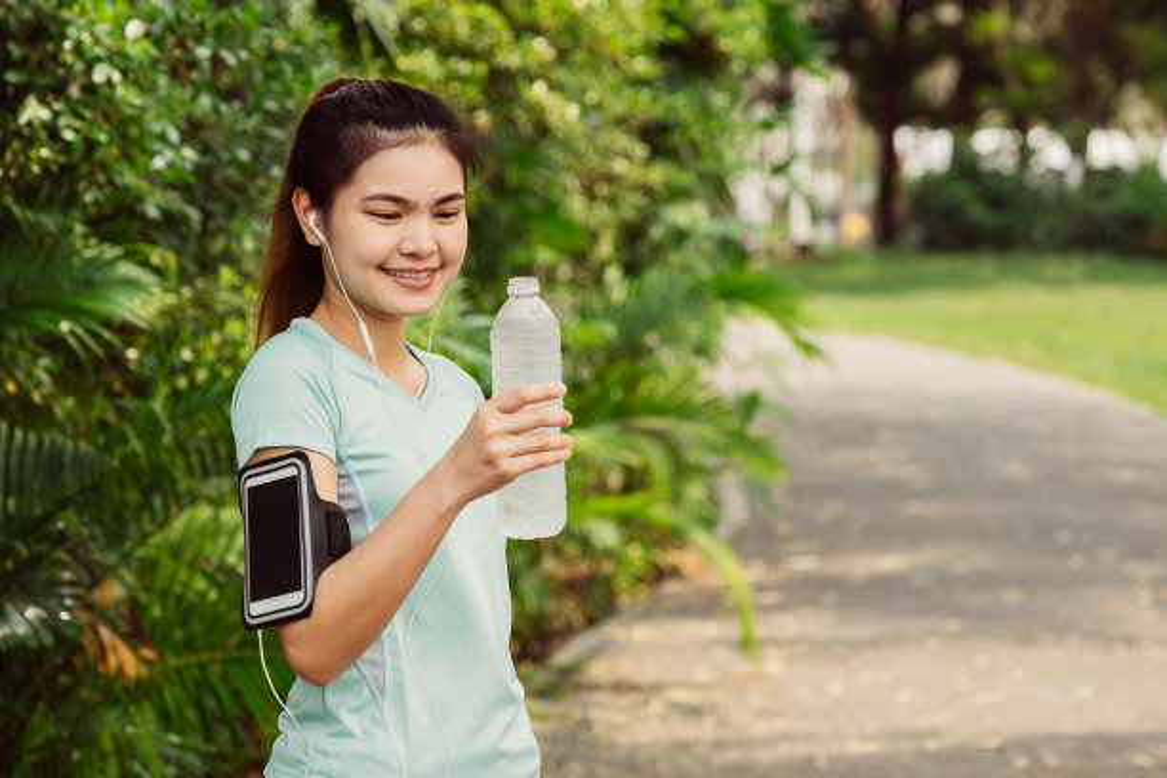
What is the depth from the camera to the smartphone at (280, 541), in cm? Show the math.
Edges: (274, 459), (279, 625)
Physical span across the line of sight ≈ 14.4 cm
Span in the image = √((279 − 274)² + (625 − 459)²) = 166 px
Focal length ≈ 2730 px
Depth = focal length × physical span / span in the image = 2730 × 14.4 / 166 = 236.8 cm
